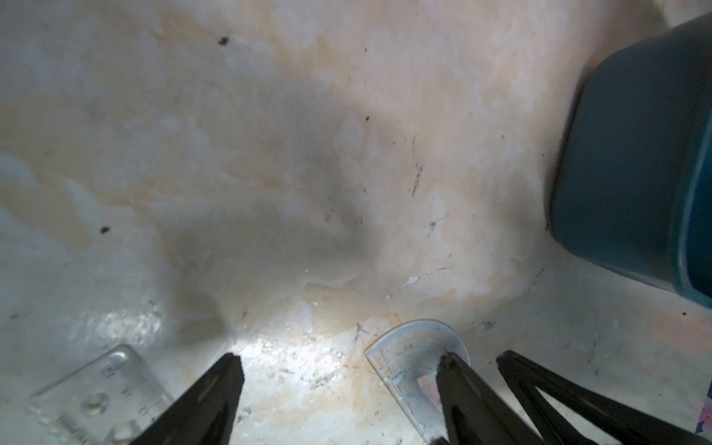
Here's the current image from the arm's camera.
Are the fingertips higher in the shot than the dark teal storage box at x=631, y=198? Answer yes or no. No
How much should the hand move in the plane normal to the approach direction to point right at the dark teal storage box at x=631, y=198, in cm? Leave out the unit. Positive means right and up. +16.5, +3.6
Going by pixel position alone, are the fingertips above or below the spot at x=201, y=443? Above
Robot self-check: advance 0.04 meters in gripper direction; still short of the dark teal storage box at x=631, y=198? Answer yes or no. Yes
